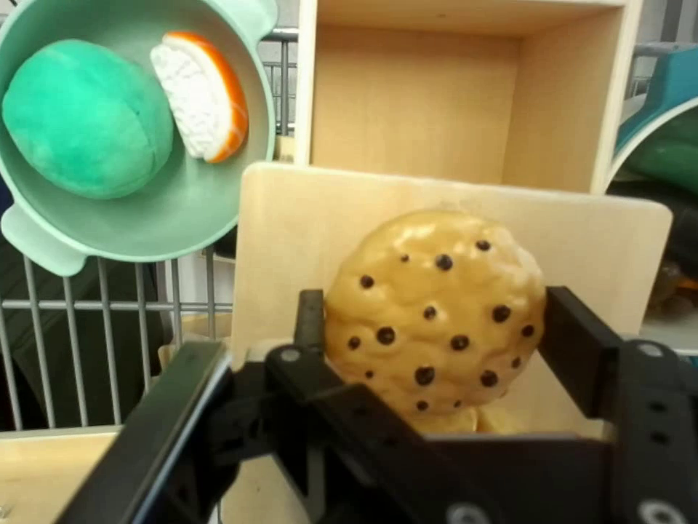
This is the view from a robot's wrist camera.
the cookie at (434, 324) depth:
15.1 centimetres
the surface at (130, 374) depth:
33.4 centimetres
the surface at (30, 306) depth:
29.5 centimetres
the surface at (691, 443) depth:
8.7 centimetres
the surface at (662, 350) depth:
12.4 centimetres
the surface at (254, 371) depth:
12.3 centimetres
